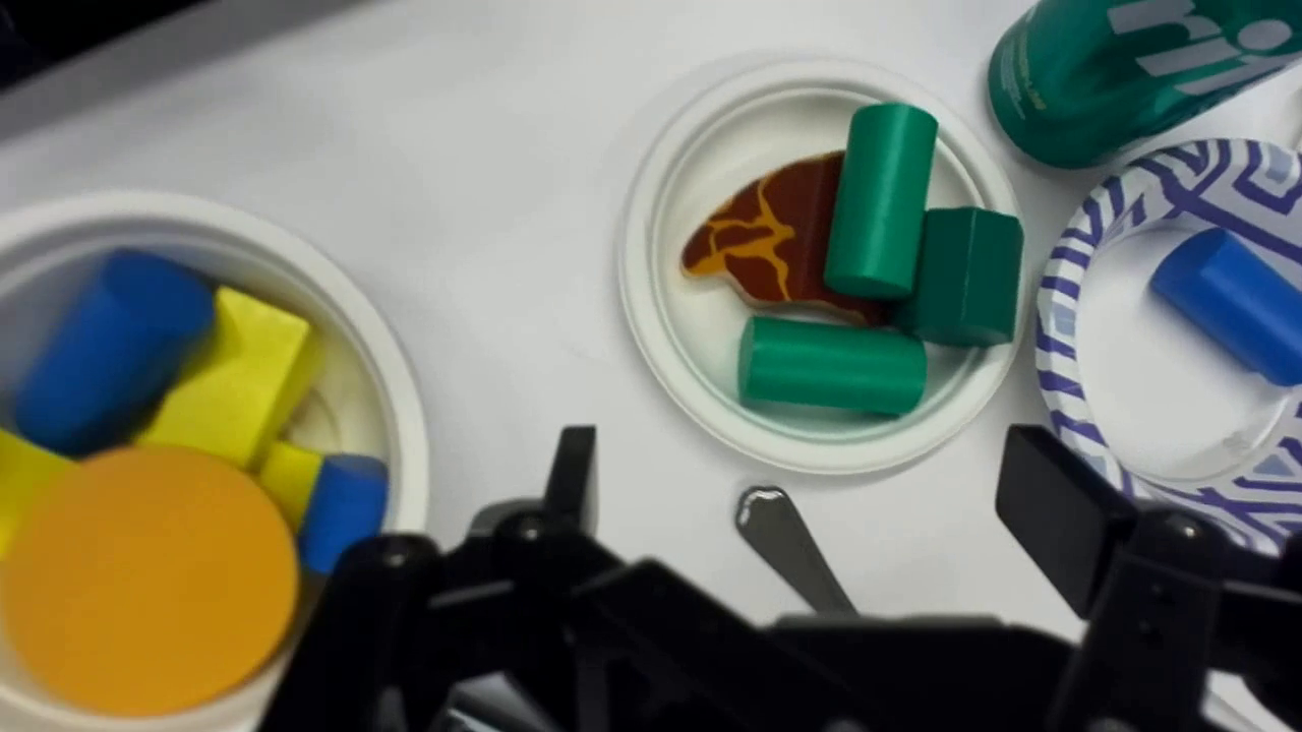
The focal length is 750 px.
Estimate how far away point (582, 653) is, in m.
0.095
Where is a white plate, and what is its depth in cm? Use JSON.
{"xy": [651, 285], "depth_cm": 26.9}
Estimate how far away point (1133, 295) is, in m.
0.295
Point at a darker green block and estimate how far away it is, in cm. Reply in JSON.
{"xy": [966, 273], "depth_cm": 24.8}
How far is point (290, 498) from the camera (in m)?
0.231
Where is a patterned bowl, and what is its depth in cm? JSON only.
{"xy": [1062, 295], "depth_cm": 25.6}
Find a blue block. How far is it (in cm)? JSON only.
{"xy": [1236, 306], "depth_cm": 28.2}
